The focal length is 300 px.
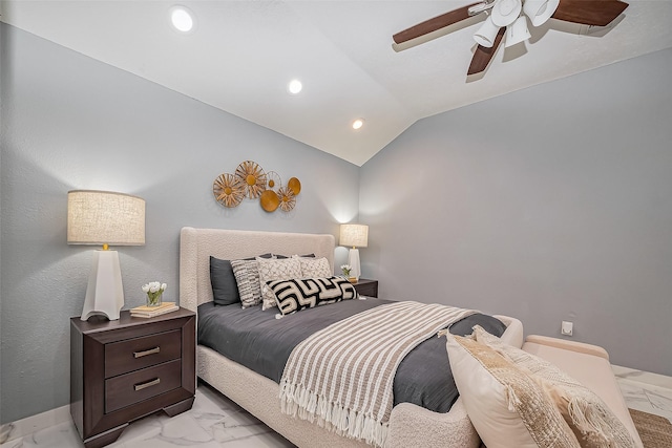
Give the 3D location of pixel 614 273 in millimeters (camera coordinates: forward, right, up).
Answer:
(2668, 2510, -444)

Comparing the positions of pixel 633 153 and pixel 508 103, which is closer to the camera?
pixel 633 153

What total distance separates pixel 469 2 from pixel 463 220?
2.15 meters

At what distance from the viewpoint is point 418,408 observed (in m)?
1.11

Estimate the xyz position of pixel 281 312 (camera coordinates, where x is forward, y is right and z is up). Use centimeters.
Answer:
(212, -39, -63)

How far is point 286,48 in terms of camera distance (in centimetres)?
238

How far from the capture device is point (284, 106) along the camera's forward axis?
9.76 feet

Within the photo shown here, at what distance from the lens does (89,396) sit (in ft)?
5.25

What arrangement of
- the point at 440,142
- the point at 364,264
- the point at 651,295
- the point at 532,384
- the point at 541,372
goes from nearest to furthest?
the point at 532,384 < the point at 541,372 < the point at 651,295 < the point at 440,142 < the point at 364,264

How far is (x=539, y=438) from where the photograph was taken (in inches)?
31.4

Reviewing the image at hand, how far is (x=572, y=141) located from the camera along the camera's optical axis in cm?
288

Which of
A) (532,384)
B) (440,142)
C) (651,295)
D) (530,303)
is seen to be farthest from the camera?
(440,142)

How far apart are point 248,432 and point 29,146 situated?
2.18 metres

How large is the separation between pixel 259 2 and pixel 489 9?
4.77 ft

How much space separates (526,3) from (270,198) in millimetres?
2540

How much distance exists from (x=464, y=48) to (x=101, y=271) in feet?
10.6

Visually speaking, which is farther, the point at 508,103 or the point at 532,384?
the point at 508,103

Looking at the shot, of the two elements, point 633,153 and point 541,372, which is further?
point 633,153

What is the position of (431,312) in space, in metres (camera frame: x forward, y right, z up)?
(2.18, 0.70, -0.65)

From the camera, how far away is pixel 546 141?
301 centimetres

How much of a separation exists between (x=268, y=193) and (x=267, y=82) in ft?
3.57

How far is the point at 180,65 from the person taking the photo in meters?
2.26

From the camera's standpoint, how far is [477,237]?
3398 millimetres
